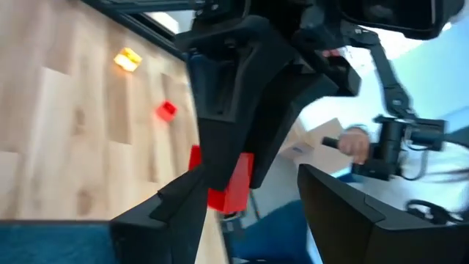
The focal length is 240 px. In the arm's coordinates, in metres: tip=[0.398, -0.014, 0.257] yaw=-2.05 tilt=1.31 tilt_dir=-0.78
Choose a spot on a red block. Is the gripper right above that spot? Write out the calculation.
Red block: pixel (232, 185)
Going straight down, the gripper lands at: (230, 190)
Offset right in the image ≈ 0.001 m
Offset up in the image ≈ 0.003 m
Image right, in the arm's axes = (cos(yaw), sin(yaw)) = (cos(-2.05), sin(-2.05)) = (-0.461, -0.887)
Image up, in the arm's axes = (-sin(yaw), cos(yaw)) = (0.887, -0.461)
Move = offset right × image right + offset up × image up = 0.001 × (-0.461, -0.887) + 0.003 × (0.887, -0.461) = (0.002, -0.002) m
Goal = tip + move = (0.398, -0.014) + (0.002, -0.002) = (0.400, -0.016) m
Length of the move = √(0.002² + (-0.002)²) = 0.003 m
Lined up (within 0.02 m)? 0.003 < 0.02, so yes
